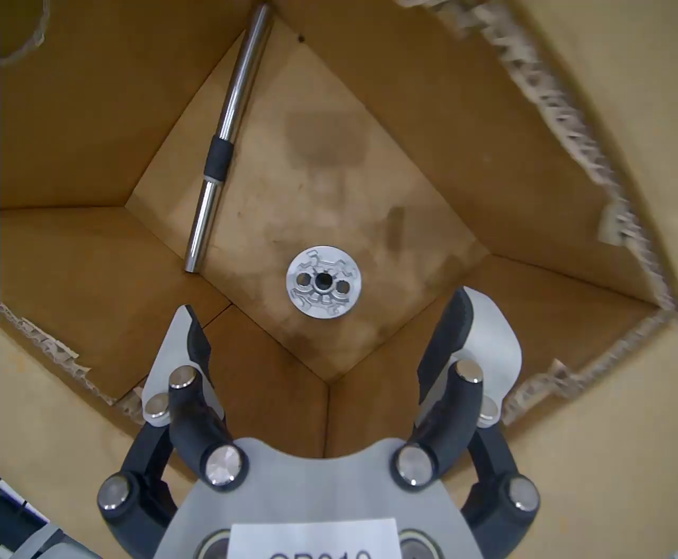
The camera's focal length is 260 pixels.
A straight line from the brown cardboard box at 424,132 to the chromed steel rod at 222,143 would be 16.1 cm long.
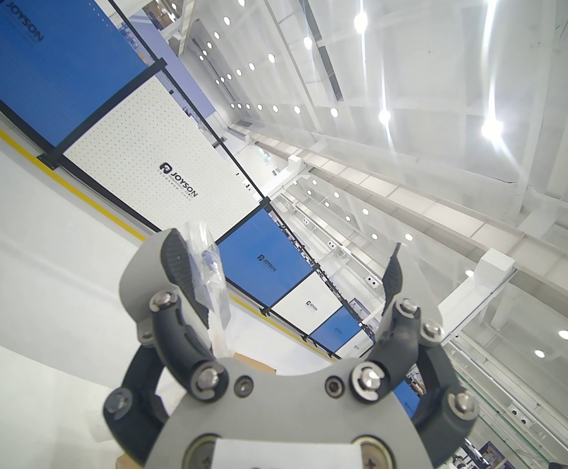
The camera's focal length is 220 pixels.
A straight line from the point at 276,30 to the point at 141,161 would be 1194.9 cm long.
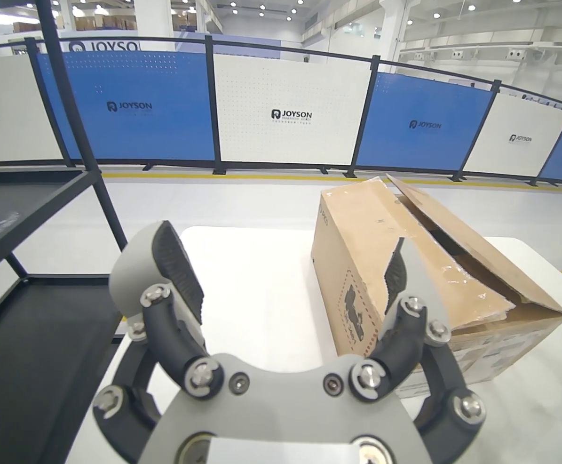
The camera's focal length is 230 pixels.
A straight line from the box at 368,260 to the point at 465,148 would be 314.6 cm long.
